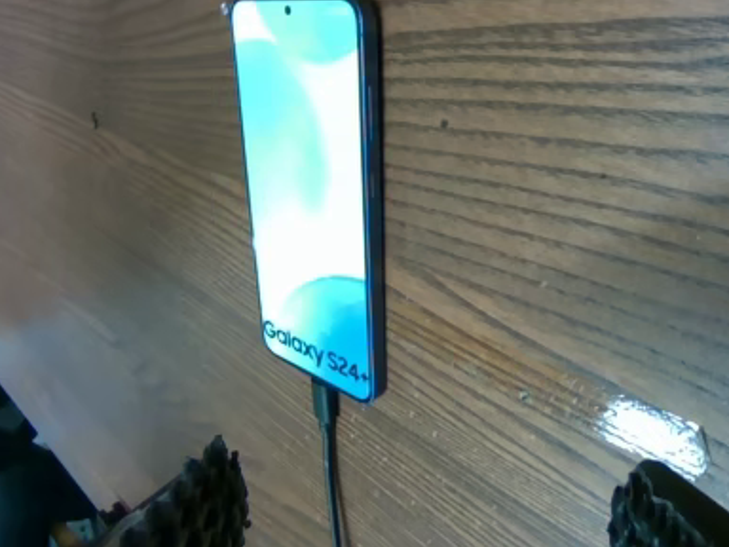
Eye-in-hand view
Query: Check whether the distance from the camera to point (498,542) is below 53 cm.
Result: Yes.
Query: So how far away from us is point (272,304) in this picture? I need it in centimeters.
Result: About 29.0 cm.
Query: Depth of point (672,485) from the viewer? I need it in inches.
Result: About 3.1 in.
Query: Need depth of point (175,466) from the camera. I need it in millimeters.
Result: About 466 mm.
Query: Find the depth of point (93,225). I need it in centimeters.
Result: About 45.8 cm.
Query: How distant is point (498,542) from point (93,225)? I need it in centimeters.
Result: About 35.5 cm.
